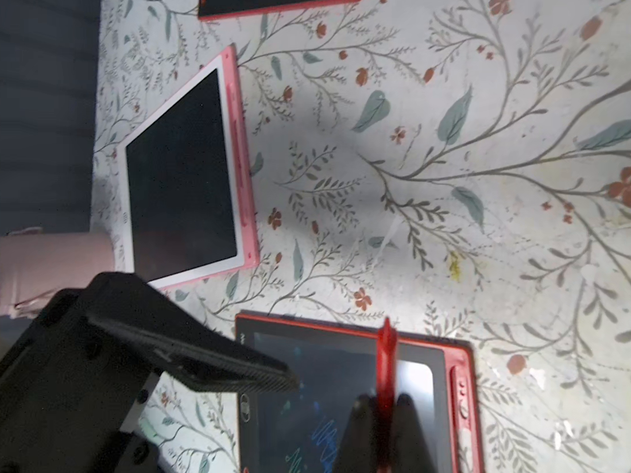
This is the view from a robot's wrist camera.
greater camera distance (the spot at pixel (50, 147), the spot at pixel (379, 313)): The spot at pixel (50, 147).
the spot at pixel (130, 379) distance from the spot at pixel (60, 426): 3 centimeters.
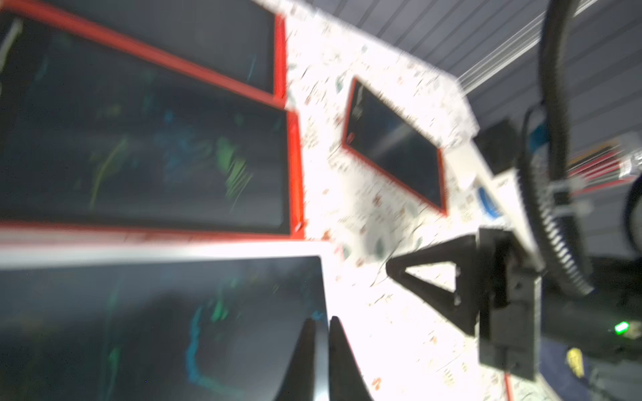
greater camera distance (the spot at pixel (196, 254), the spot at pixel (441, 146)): The spot at pixel (441, 146).
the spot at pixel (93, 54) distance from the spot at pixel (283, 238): 19 centimeters.
